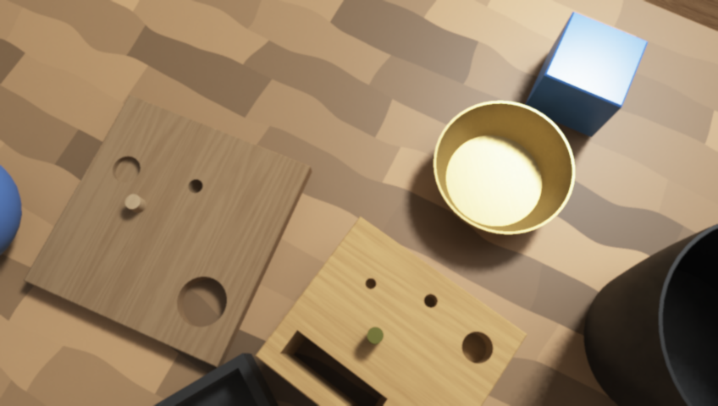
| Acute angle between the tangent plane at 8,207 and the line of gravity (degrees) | 2 |
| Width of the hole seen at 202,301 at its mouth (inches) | 1.0 |
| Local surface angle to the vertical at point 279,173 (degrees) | 90 |
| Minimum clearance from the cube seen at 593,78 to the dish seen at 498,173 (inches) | 0.5 |
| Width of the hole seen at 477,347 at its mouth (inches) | 0.5 |
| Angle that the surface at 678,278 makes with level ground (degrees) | 0 |
